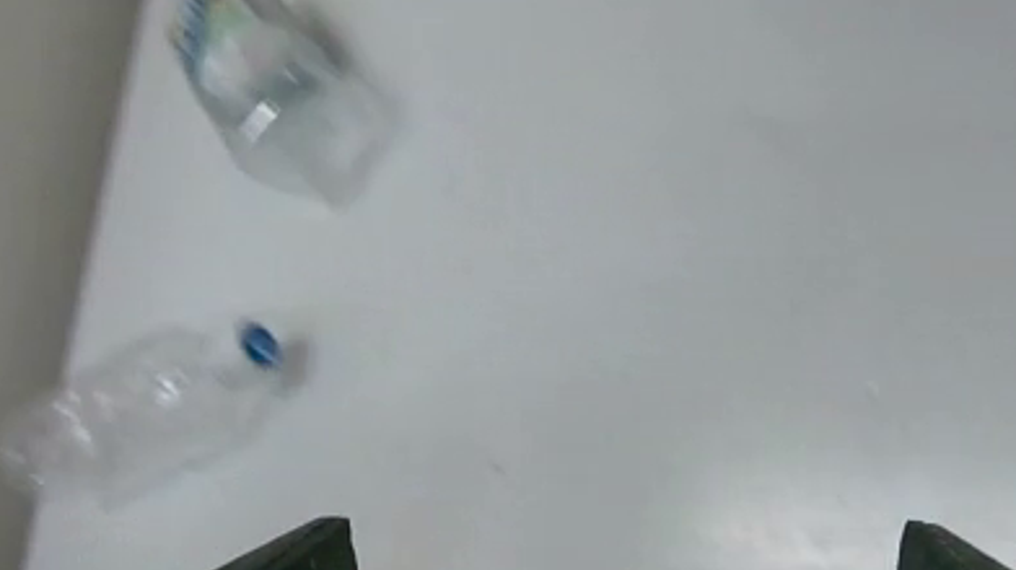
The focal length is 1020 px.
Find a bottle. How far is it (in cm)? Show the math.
Position in the image: (182, 395)
Edges: (116, 354), (175, 472)
Size in pixels = sqrt((175 - 116)**2 + (472 - 354)**2) = 132 px
Real size ~ 7.7 cm
Distance = focal length * real size / size in pixels = 1020 * 7.7 / 132 = 59.5 cm
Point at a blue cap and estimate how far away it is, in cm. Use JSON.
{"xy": [257, 343], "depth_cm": 53.3}
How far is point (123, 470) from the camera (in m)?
0.620
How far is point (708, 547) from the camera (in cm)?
38.5
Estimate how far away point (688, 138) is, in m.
0.428
